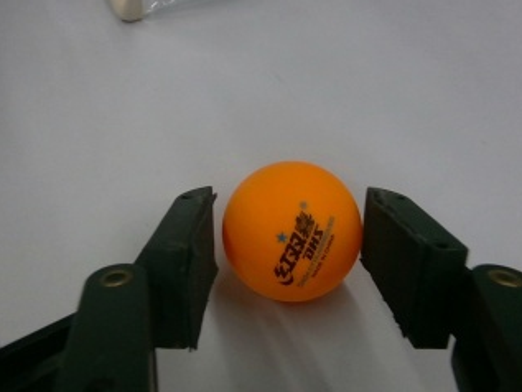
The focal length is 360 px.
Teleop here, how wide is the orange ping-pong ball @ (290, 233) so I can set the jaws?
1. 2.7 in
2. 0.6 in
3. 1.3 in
3.
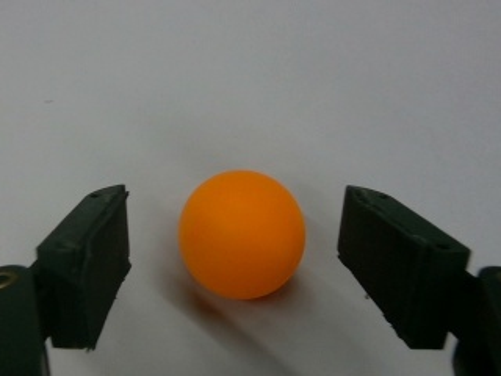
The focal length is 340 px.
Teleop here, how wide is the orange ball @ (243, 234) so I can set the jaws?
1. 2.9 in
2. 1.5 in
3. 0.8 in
2.
